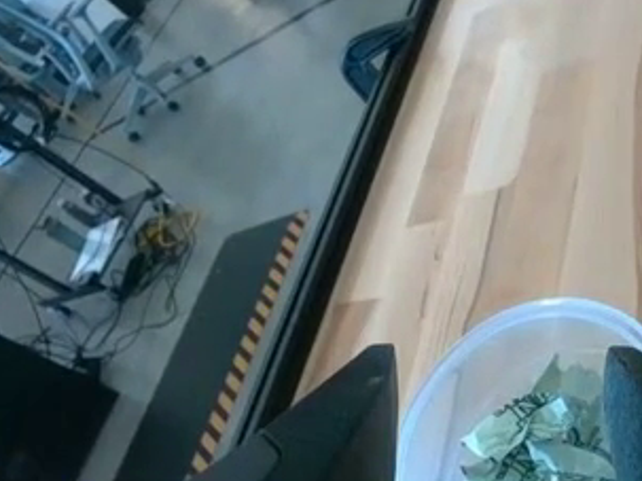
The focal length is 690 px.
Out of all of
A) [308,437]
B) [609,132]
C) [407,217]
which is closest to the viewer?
[308,437]

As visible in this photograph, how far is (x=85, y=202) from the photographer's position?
3512mm

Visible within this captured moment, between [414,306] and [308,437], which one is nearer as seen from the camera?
[308,437]

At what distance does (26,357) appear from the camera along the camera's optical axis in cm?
251.1

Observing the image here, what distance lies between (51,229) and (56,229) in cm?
2.9

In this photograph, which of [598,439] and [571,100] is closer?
[598,439]

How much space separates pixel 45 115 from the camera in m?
3.596

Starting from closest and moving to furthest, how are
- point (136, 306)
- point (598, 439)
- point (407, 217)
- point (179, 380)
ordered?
point (598, 439) → point (407, 217) → point (179, 380) → point (136, 306)

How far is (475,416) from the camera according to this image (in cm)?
23.9

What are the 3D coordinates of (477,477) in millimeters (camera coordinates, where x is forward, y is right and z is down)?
(215, 51, 77)

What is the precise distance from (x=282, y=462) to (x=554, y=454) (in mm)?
165

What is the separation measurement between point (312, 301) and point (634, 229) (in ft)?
0.744

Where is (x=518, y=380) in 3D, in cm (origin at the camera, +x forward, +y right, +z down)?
(22.9, 6.8, 4.8)

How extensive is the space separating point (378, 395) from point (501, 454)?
14.1cm

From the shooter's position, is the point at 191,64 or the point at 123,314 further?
the point at 191,64

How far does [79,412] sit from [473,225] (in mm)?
2415

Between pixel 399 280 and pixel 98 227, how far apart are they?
3097 mm

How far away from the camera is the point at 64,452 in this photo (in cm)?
249.0

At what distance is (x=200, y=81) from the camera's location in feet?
13.541

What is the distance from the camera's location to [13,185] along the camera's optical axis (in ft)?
13.076

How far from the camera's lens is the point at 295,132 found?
283.6 centimetres

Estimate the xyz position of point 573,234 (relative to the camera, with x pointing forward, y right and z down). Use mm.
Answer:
(348, 134, -3)

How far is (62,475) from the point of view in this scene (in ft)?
8.084
